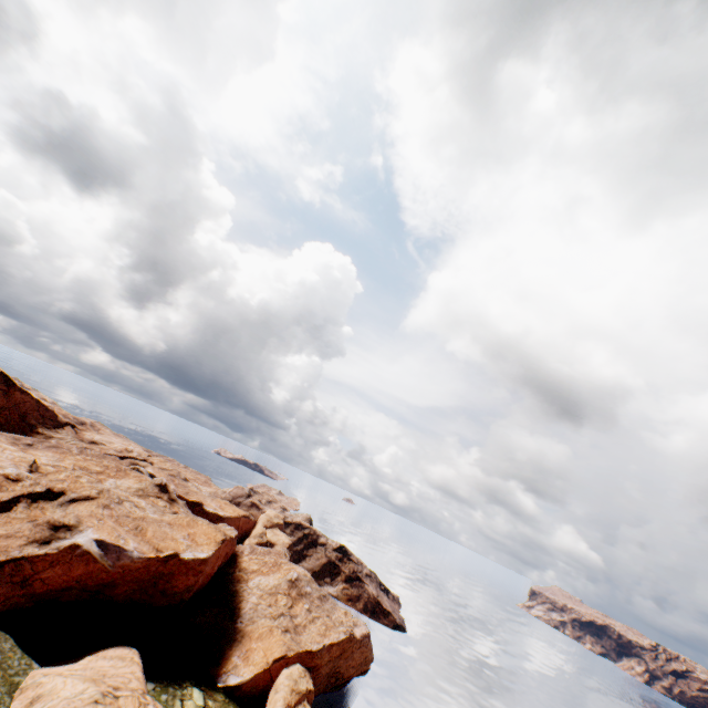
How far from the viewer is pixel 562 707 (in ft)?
252

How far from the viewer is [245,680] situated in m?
36.8

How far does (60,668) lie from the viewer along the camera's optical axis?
973 inches

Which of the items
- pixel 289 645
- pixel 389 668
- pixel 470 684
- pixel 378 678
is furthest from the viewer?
pixel 470 684

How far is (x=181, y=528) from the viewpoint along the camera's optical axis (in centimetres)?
4547

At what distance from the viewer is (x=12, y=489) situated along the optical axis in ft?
118

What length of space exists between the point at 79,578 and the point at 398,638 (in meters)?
67.0

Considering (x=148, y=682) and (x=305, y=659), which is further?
(x=305, y=659)

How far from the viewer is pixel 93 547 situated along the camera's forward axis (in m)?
31.6

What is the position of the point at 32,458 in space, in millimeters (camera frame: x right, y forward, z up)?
(-40766, 44906, -13261)

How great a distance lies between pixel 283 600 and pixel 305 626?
5.57 metres

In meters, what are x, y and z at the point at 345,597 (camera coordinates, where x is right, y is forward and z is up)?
(-1.86, 79.38, -54.69)

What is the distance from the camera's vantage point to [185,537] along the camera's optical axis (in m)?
43.8

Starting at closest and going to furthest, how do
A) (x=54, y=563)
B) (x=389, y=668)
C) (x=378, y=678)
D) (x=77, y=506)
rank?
(x=54, y=563), (x=77, y=506), (x=378, y=678), (x=389, y=668)

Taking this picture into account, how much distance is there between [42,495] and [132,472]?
25.3 meters

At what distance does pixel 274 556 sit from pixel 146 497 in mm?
24094

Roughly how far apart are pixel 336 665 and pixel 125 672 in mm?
30447

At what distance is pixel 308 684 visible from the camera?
126ft

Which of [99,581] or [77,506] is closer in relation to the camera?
[99,581]

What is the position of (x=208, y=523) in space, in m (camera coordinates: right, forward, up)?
(-23.65, 57.56, -27.61)

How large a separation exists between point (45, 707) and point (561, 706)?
3996 inches

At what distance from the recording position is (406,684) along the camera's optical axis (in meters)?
57.2

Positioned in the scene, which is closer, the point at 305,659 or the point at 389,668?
the point at 305,659
